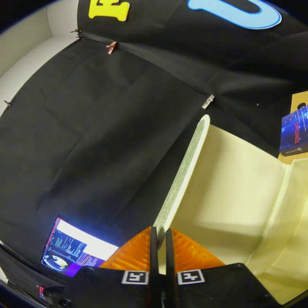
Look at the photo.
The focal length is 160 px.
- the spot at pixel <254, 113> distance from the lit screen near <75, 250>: 130 cm
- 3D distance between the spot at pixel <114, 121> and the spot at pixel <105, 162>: 26 cm
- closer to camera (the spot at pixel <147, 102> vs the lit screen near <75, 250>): the lit screen near <75, 250>
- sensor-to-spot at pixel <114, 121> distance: 81 cm
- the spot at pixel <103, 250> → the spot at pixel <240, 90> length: 118 cm
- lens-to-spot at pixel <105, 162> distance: 80 cm
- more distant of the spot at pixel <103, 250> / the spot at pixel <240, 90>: the spot at pixel <240, 90>
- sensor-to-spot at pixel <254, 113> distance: 77 cm
